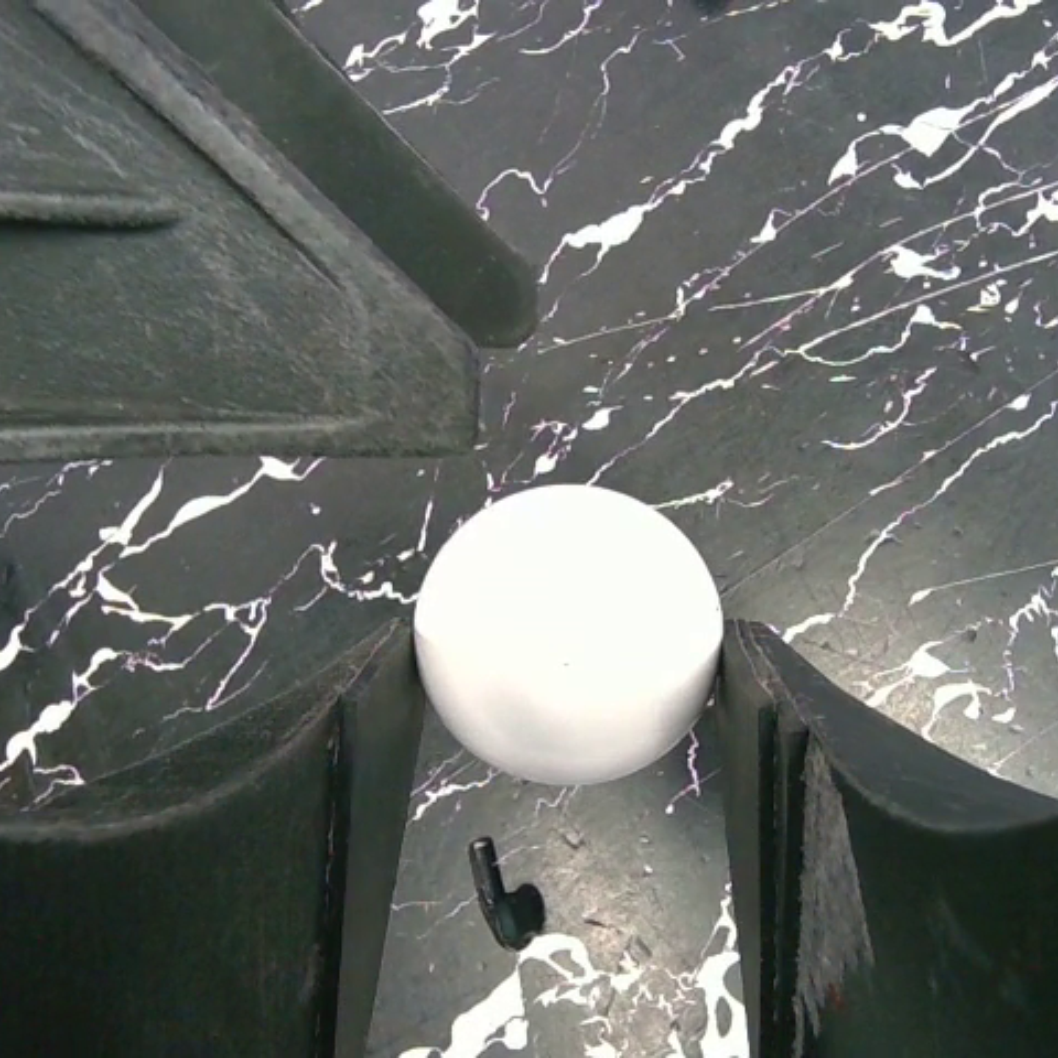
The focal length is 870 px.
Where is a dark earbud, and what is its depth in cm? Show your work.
Location: (514, 915)
Edge pixels: (469, 863), (536, 936)
Size in the image = sqrt((536 - 469)^2 + (936 - 863)^2) = 99 px
Real size: about 2.9 cm
Distance from the camera = focal length * real size / size in the image = 870 * 2.9 / 99 = 25.5 cm
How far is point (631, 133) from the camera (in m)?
0.30
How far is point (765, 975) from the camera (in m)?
0.11
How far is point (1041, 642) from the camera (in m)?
0.24
